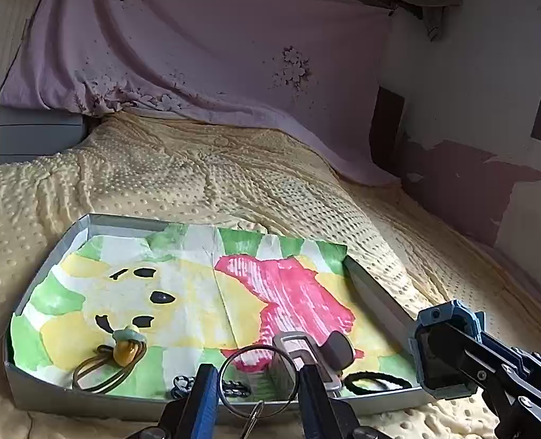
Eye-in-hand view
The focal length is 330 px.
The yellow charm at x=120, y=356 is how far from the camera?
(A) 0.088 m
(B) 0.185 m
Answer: B
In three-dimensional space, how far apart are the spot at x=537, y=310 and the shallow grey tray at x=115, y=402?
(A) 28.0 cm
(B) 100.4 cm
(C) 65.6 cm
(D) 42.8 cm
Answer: B
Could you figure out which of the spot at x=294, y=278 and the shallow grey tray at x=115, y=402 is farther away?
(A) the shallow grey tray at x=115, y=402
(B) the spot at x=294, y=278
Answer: B
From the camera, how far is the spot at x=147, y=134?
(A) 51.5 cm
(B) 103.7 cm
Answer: B
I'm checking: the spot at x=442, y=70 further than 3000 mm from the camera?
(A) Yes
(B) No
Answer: B
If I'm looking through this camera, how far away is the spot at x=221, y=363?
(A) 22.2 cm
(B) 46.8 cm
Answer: A
